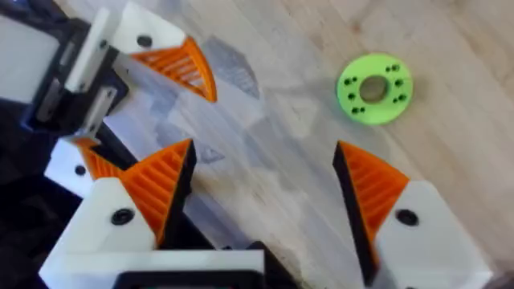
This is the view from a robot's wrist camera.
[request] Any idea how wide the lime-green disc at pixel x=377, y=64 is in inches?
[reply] 3.5 in
